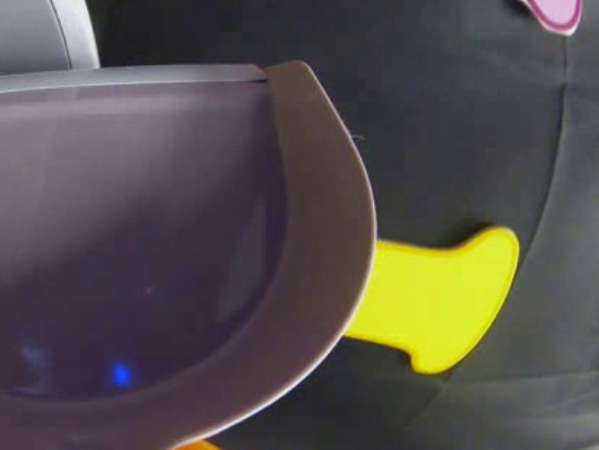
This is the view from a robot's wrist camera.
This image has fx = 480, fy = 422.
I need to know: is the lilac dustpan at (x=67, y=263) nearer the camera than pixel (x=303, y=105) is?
yes
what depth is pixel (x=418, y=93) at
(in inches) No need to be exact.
approx. 18 inches
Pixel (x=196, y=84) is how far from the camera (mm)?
approx. 168 millimetres
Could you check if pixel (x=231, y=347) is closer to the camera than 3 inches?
no
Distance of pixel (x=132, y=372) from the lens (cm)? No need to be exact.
approx. 14 centimetres
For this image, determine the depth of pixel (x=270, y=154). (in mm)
approx. 181 millimetres
